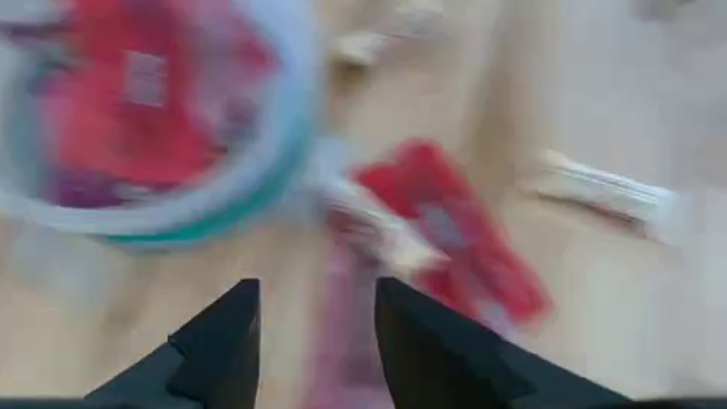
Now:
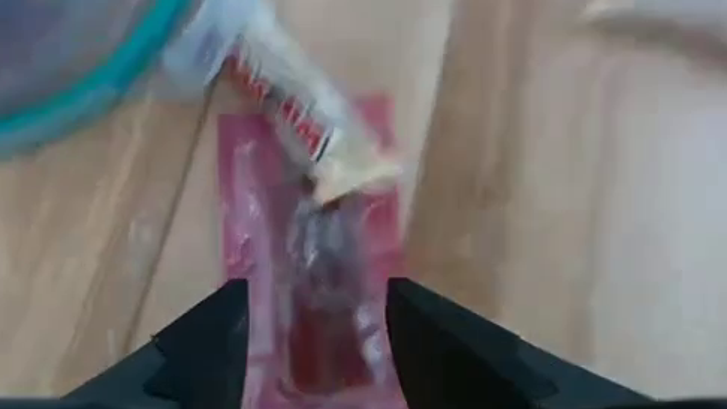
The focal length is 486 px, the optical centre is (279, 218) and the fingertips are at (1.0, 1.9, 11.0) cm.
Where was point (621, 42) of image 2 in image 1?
[555, 213]
